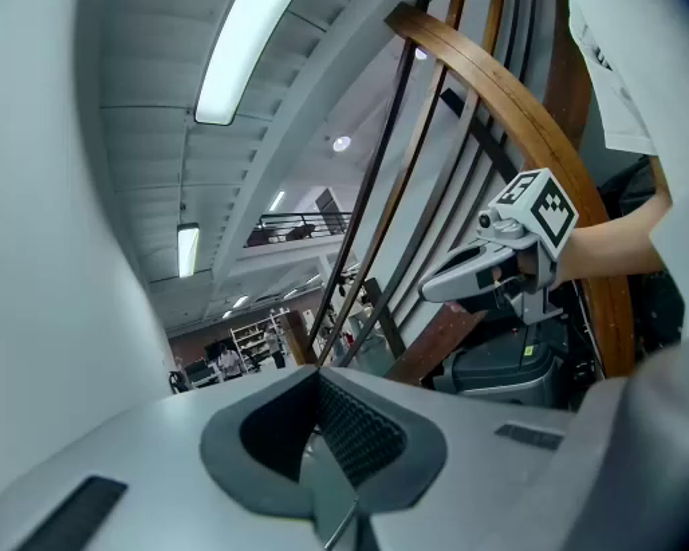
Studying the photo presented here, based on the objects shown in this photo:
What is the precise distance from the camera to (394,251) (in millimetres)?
2745

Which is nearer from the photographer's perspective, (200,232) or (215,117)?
(215,117)

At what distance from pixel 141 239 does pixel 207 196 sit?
95.8 cm

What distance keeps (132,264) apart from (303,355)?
1.946 meters

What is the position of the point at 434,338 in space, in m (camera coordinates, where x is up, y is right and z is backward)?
(-0.354, 0.515, -1.091)

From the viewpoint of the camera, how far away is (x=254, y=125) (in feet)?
3.923

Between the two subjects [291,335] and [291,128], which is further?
[291,335]

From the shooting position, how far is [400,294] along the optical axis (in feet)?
9.084

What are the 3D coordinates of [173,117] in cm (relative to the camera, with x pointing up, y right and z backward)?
(98.8, -101.8, -77.1)

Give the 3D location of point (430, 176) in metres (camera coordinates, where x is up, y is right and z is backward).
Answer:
(1.148, 1.035, -2.171)

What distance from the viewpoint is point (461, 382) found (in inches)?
34.86

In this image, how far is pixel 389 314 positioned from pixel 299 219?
11.203 ft

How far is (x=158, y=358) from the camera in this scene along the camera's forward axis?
1.510m

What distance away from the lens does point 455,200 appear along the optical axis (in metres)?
2.016

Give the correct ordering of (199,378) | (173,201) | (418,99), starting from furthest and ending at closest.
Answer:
1. (199,378)
2. (418,99)
3. (173,201)

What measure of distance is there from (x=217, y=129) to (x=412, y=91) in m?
2.385

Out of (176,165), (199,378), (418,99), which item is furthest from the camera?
(199,378)

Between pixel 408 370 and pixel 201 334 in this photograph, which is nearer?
pixel 408 370

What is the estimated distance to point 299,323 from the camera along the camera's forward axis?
6.313ft

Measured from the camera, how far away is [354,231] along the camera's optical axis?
1218 mm

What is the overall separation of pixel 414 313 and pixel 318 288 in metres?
3.257

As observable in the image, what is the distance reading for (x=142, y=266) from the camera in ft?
6.466

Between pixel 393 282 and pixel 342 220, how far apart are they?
4535 mm
